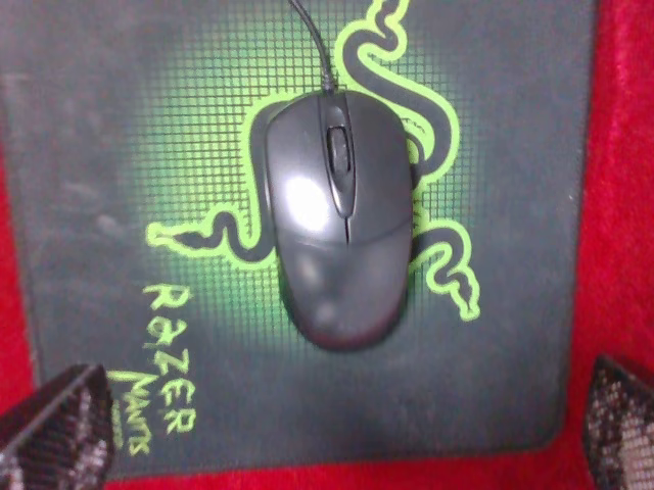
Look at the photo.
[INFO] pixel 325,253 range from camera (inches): 9.7
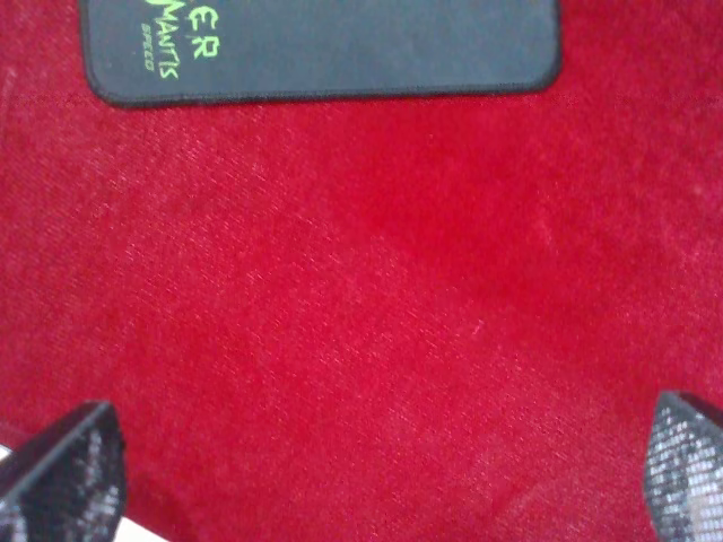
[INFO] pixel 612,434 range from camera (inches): 15.1
